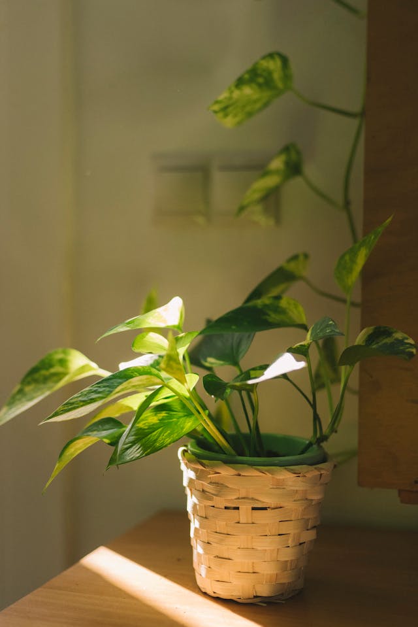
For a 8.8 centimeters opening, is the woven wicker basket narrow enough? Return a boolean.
false
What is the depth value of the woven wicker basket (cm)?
84.7 centimeters
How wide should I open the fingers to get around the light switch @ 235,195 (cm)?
7.4 centimeters
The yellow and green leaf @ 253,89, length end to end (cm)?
9.4 centimeters
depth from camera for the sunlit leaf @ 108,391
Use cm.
80.2 centimeters
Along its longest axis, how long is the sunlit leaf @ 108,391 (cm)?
10.2 centimeters
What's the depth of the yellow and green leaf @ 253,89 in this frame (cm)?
101.2 centimeters
